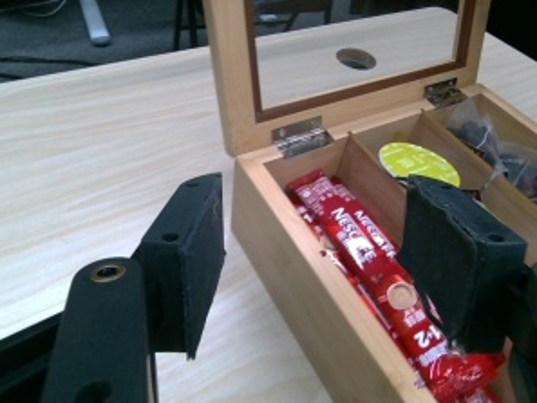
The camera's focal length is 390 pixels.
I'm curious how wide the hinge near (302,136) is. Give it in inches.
The hinge near (302,136): about 0.8 in.

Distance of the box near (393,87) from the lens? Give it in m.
The camera is 0.282 m from the box near (393,87).

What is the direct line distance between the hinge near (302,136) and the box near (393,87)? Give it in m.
Somewhere around 0.082 m.

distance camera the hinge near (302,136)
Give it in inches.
The depth is 10.0 in.

